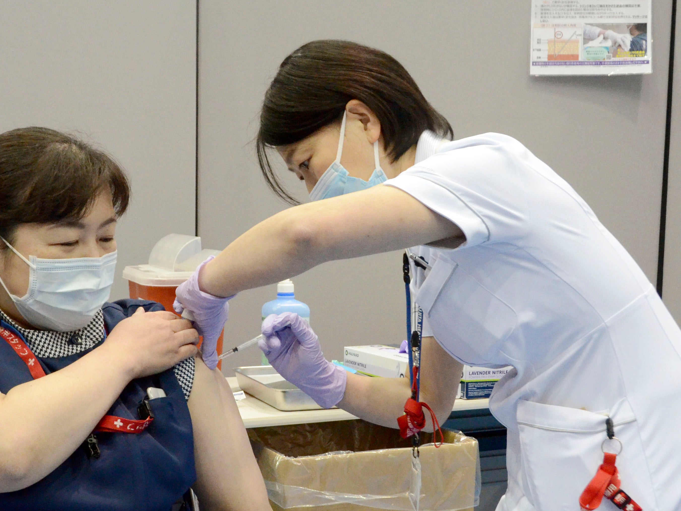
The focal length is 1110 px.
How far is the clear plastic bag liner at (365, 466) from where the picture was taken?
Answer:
211.5 cm
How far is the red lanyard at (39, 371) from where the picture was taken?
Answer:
167.8 cm
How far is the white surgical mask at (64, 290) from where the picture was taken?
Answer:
169.6 cm
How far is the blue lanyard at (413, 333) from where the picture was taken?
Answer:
189.6 cm
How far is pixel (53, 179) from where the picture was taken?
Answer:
168.1 cm
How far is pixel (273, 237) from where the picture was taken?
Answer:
152.0 cm
